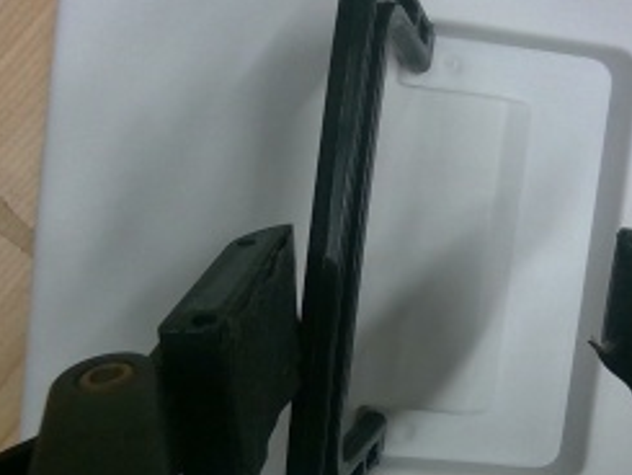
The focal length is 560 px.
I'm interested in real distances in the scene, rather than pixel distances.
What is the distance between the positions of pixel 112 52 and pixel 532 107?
11.0cm

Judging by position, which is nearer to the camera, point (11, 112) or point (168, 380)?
point (168, 380)

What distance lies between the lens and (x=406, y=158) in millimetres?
147

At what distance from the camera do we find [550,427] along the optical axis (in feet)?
0.472

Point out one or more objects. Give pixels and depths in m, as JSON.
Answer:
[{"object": "lid", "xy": [179, 96], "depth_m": 0.152}, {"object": "handle", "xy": [354, 238], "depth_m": 0.091}]

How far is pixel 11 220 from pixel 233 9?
0.090m

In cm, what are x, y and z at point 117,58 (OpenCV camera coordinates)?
(-5.0, -4.6, 15.2)

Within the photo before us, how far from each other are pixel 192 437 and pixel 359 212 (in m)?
0.041

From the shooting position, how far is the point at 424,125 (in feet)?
0.478

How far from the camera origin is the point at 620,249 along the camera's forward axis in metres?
0.089

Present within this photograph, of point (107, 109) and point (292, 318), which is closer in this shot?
point (292, 318)

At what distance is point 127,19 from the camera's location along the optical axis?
152 mm

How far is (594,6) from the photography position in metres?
0.139

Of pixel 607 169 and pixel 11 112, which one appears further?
pixel 11 112

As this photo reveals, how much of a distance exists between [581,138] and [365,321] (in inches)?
3.00

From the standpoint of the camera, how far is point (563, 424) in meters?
0.143

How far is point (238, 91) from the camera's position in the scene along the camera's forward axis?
0.151 meters

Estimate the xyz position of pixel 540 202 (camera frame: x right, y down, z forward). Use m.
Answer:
(0.060, -0.009, 0.143)
